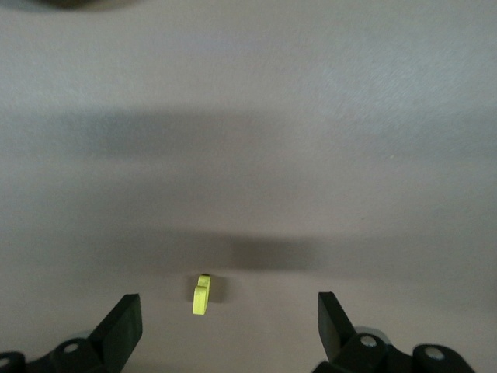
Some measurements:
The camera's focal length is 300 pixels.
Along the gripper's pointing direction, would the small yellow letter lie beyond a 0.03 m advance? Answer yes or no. yes
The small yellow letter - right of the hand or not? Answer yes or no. no
